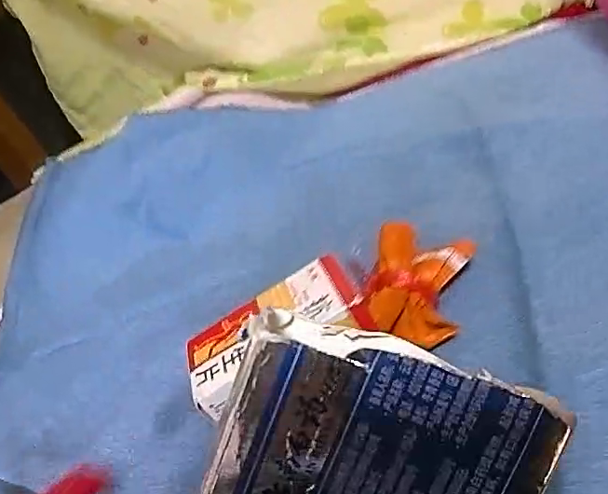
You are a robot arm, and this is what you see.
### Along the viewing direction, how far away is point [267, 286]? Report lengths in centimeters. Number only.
36.7

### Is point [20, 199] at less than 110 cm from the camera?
Yes

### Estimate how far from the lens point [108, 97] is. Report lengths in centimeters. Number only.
99.7

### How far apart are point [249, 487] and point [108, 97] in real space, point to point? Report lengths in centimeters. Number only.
102.7

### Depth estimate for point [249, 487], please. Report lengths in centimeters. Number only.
8.7

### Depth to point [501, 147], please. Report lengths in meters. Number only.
0.363

